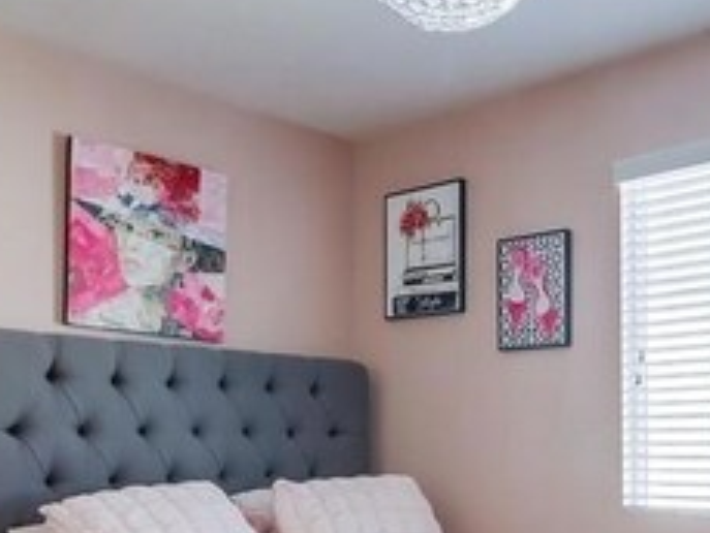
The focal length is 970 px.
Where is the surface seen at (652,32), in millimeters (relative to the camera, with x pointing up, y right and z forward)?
(652, 855, 2858)

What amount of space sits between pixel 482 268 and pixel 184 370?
3.47 feet

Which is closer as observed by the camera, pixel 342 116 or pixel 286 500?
pixel 286 500

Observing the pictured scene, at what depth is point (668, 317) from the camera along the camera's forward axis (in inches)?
111

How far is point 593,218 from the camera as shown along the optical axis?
3040mm

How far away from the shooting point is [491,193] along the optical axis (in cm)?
335

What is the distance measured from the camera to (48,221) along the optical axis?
2.94m

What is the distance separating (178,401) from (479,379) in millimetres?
1005

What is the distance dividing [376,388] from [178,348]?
0.86 metres

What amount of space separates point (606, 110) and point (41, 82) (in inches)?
66.6

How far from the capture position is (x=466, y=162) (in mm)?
3451

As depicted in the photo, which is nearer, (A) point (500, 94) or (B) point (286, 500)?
(B) point (286, 500)

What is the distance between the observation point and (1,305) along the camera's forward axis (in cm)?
281

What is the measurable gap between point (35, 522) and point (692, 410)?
73.5 inches

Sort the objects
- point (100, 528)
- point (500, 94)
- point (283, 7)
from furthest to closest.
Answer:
point (500, 94)
point (283, 7)
point (100, 528)

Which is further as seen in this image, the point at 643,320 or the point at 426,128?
the point at 426,128

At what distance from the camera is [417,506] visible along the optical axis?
9.88ft

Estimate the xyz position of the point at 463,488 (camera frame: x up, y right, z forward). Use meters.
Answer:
(-0.77, 0.38, 3.24)

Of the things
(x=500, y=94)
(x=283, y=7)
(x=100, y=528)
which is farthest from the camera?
(x=500, y=94)

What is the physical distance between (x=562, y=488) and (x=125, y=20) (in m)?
1.88

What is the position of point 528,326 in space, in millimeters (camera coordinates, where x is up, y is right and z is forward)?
(-204, 570, 3132)

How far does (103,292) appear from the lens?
2998mm

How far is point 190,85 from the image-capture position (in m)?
3.32
